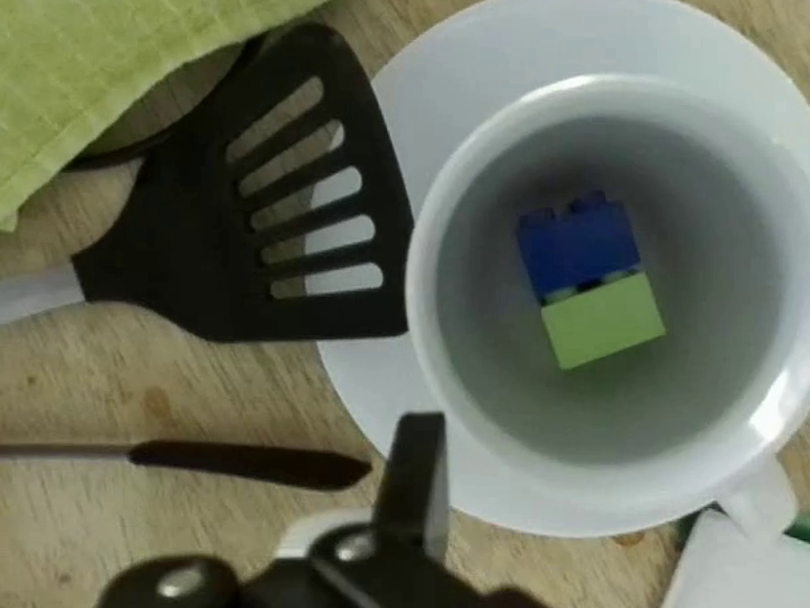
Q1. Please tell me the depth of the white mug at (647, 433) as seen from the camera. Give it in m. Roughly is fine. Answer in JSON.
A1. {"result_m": 0.24}

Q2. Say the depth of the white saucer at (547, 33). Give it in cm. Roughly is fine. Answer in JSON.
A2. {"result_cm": 30}

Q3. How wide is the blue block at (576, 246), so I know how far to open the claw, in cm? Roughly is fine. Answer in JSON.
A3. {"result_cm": 2}

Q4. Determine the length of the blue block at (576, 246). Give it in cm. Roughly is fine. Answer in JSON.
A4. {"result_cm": 3}

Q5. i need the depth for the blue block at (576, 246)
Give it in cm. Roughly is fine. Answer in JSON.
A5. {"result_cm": 28}

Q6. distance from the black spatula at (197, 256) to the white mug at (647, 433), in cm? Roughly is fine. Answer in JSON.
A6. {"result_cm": 15}

